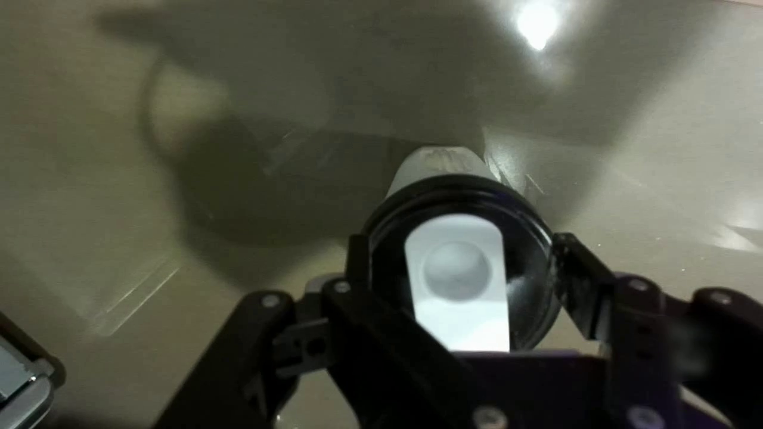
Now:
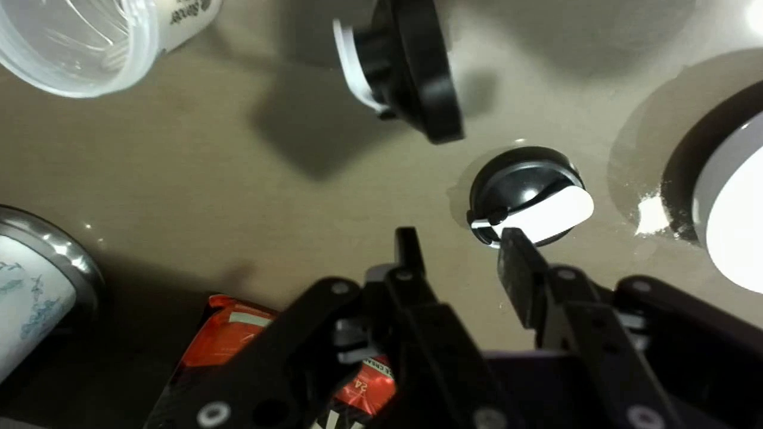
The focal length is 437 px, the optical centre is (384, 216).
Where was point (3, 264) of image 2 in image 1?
out of view
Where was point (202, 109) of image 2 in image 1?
hidden
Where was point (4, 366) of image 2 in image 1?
out of view
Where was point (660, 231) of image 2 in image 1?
out of view
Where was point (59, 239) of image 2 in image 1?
out of view
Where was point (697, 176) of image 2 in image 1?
out of view
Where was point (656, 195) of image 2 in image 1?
out of view
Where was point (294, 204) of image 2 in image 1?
hidden
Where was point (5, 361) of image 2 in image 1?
out of view
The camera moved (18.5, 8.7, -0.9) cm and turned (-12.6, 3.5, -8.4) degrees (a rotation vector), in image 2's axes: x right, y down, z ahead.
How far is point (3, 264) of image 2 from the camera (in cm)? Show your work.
Match in image 1: out of view, so can't triangulate
Depth by eye ≈ 43.4 cm
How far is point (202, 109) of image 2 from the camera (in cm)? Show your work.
Match in image 1: hidden, so can't triangulate
Depth by eye ≈ 37.8 cm
